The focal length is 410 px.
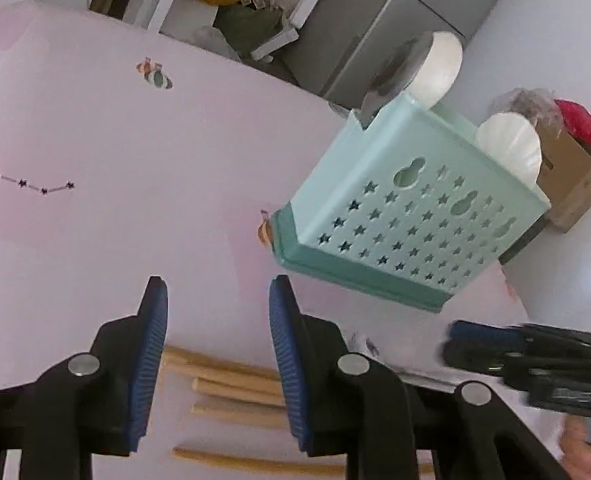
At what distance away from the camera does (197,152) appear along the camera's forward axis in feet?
1.047

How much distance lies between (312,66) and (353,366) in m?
2.130

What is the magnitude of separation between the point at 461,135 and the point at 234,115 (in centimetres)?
24.6

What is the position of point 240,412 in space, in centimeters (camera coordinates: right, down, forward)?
(-2.4, 8.8, 19.4)

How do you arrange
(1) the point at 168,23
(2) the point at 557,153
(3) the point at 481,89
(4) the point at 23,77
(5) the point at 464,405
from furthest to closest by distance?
(3) the point at 481,89 > (1) the point at 168,23 > (2) the point at 557,153 > (4) the point at 23,77 > (5) the point at 464,405

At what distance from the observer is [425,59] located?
0.684 ft

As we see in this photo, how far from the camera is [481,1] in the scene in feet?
5.636

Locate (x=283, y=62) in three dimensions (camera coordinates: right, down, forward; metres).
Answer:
(-0.044, -1.011, 2.207)

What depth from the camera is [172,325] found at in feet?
0.671

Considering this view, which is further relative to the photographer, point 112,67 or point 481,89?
point 481,89

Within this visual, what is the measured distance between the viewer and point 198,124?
0.351 metres

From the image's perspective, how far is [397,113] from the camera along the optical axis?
8.62 inches

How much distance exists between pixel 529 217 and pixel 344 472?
23.5 centimetres

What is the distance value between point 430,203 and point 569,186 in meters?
1.360

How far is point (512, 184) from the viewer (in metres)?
0.268

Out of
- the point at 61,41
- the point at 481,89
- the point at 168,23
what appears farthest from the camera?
the point at 481,89

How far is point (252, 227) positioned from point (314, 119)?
0.267m

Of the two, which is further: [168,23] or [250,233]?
[168,23]

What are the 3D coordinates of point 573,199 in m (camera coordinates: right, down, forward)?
(1.058, -0.109, 1.292)

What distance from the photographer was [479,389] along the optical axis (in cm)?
7.5

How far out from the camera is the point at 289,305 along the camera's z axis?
102 millimetres

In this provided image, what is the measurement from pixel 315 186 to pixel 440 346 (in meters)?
0.185
